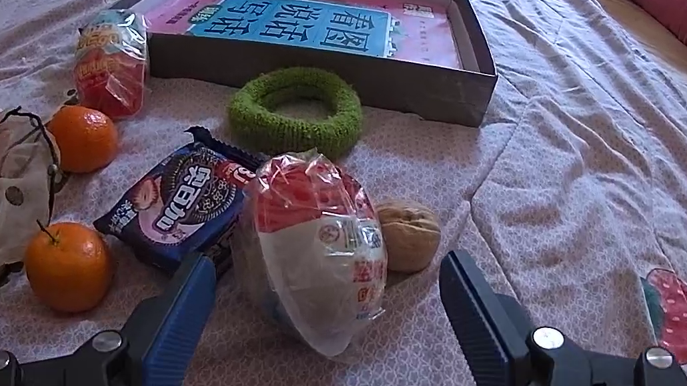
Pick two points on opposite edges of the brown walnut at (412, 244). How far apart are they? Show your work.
True span ≈ 3.0 cm
Endpoints: (403, 201), (419, 271)
Span in the image = √((419 - 403)² + (271 - 201)²) = 72 px
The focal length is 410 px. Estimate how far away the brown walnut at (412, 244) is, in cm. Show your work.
Distance = focal length · true span / span in the image = 410 · 3.0 / 72 = 17.1 cm
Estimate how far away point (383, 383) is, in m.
0.130
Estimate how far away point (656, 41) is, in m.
0.499
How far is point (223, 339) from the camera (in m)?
0.135
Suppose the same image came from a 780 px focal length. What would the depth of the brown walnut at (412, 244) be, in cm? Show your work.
Distance = focal length · true span / span in the image = 780 · 3.0 / 72 = 32.5 cm
